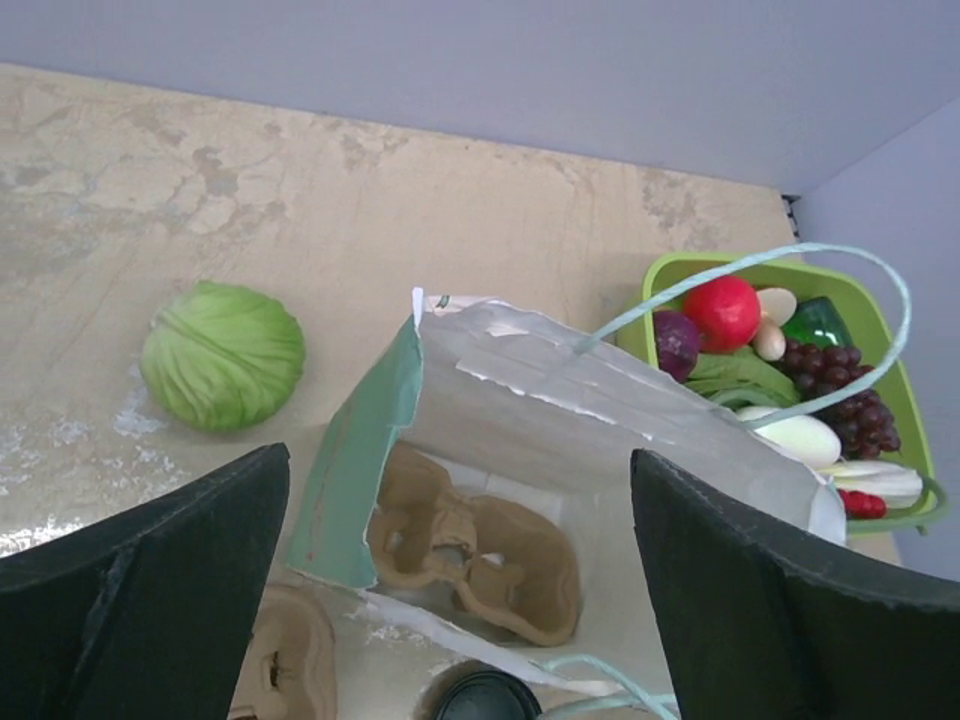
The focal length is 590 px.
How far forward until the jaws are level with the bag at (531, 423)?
11.4 centimeters
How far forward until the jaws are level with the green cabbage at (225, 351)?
16.5 centimeters
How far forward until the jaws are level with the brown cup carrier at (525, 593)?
8.6 centimeters
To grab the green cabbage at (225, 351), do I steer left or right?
left
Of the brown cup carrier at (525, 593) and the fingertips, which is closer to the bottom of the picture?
the brown cup carrier at (525, 593)
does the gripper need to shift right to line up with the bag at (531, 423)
yes
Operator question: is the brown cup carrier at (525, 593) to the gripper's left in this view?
no
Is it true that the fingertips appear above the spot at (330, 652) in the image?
yes
